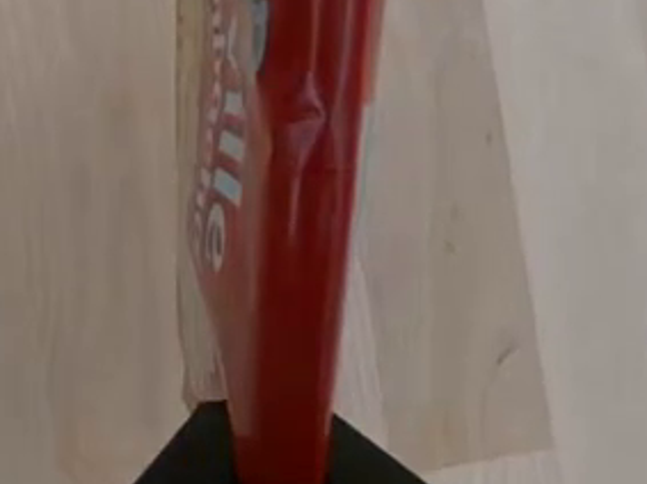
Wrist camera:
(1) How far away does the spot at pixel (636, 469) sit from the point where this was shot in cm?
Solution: 22.7 cm
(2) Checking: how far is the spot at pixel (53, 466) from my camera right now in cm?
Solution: 18.8 cm
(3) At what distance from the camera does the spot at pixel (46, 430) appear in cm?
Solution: 18.9 cm
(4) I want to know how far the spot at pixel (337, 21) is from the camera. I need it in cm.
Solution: 6.9 cm
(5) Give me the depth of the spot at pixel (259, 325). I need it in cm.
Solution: 7.5 cm
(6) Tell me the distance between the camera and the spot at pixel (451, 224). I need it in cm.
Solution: 22.2 cm
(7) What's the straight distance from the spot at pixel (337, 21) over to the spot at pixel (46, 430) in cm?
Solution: 15.8 cm
